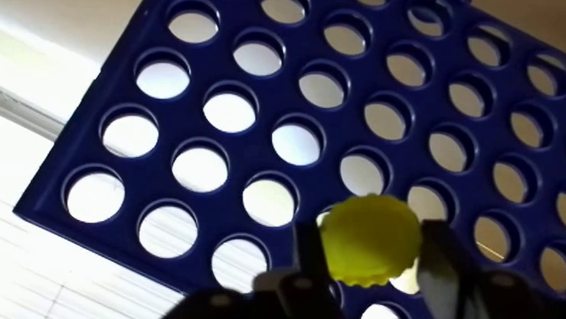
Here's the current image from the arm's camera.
(1) Estimate the real-world distance between the blue grid at (343, 129) and the yellow token at (371, 242). In mm, please. Leave out the unit.
Solution: 113
(2) Point (21, 47) to point (484, 67), how far? In mm, please. Leave out the unit.
Solution: 721
(3) Distance from camera to the yellow token at (371, 242): does it exceed 300mm? Yes or no?
Solution: No.
(4) Check whether the distance from the camera to point (343, 193) exceeds 600mm. Yes or no?
Solution: No.
(5) does point (88, 97) sit closer to the lens than point (484, 67) does
Yes or no?
Solution: Yes.
(6) Estimate the camera's range to the blue grid at (343, 129). In mm, please. Leave out the unit.
Solution: 267
